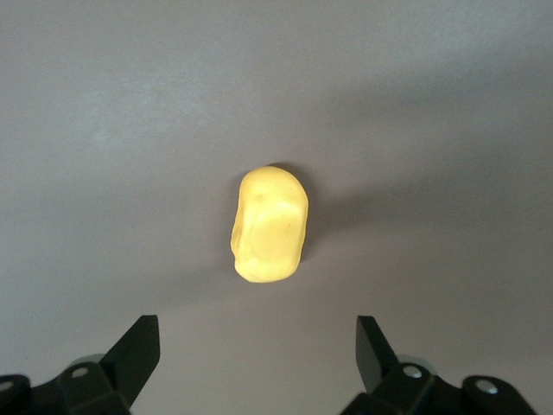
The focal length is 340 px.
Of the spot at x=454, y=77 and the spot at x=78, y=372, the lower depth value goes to the spot at x=78, y=372.
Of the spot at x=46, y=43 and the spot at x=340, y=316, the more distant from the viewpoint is the spot at x=340, y=316.
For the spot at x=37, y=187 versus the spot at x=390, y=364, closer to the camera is the spot at x=390, y=364.
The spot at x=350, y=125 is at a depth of 27 cm.
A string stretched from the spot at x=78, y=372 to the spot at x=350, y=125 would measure 24 cm.
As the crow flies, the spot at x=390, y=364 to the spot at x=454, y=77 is 23 cm.
